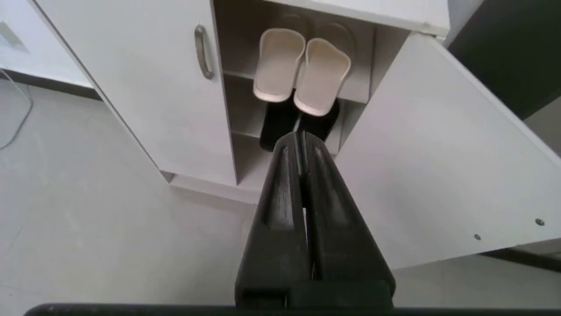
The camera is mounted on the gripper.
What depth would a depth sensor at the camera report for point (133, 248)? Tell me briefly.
The camera is 94.0cm from point (133, 248).
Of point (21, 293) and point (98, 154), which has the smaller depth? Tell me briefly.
Closer: point (21, 293)
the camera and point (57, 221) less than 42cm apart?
No.
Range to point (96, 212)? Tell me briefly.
98.4cm.
